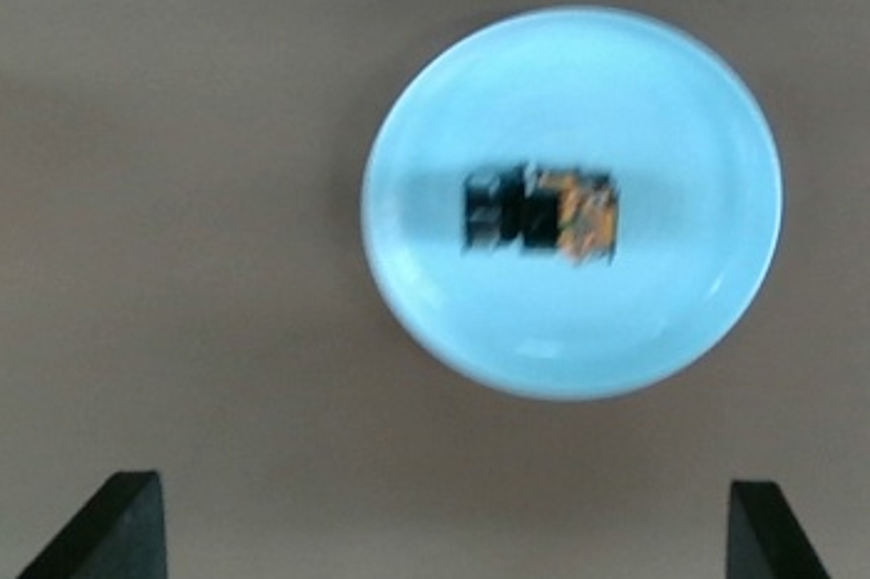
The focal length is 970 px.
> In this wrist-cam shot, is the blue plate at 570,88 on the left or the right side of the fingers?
right
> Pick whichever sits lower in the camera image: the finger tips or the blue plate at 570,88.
the finger tips
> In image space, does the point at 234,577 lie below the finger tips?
yes
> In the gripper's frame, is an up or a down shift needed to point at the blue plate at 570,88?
up
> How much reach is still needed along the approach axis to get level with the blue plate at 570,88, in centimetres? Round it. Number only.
27
